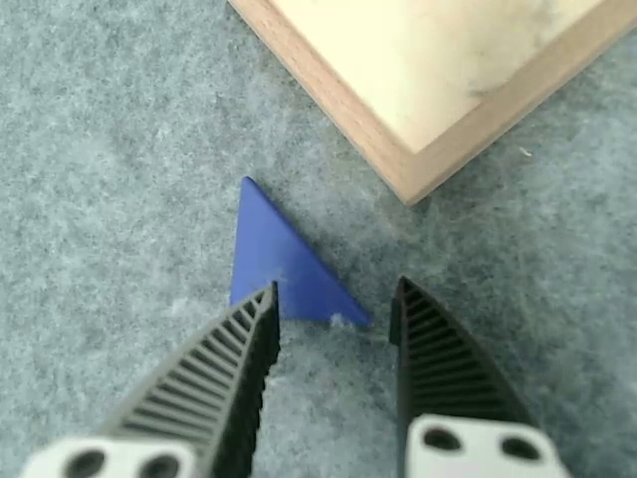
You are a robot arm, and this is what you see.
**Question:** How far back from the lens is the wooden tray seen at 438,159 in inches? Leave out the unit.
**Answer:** 5.0

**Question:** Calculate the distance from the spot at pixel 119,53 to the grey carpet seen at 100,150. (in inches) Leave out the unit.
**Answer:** 1.5

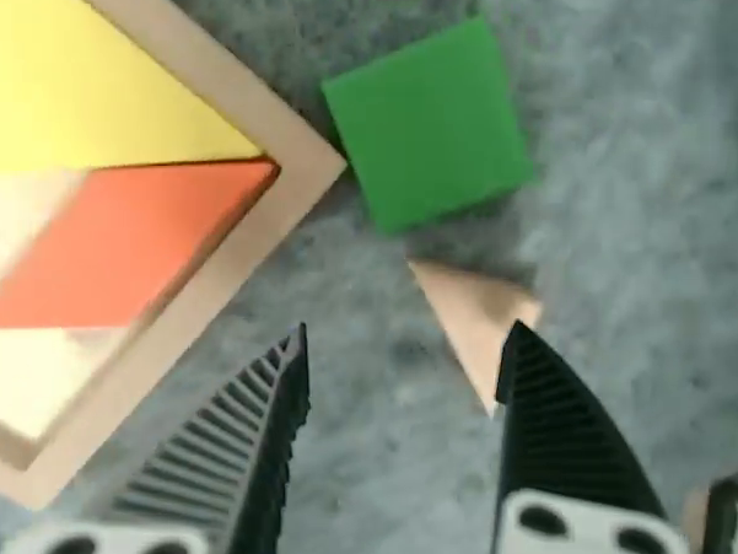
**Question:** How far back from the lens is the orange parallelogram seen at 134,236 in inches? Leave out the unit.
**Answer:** 4.6

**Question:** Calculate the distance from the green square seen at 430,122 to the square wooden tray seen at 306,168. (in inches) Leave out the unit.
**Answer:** 1.1

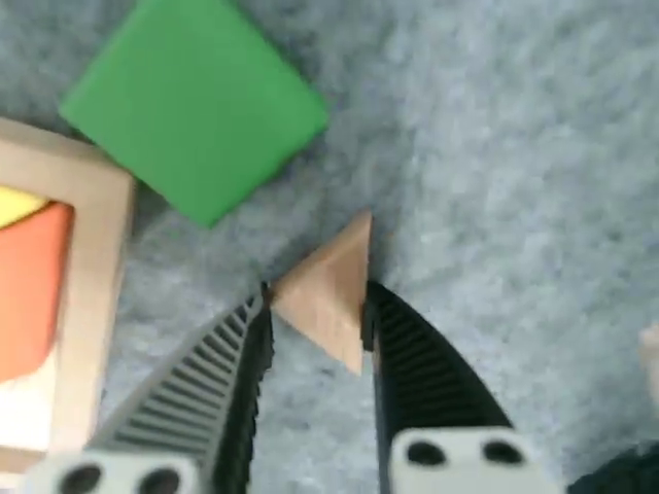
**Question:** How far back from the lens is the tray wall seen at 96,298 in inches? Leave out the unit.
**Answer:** 4.3

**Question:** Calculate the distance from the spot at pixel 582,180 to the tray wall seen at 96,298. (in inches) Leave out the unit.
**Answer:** 4.4

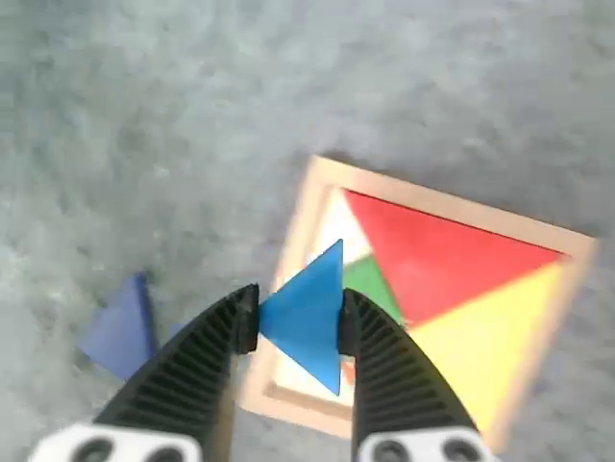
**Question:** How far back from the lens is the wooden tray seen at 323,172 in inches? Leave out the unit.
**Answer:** 8.0

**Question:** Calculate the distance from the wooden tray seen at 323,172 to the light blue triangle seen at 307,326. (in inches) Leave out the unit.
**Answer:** 3.7

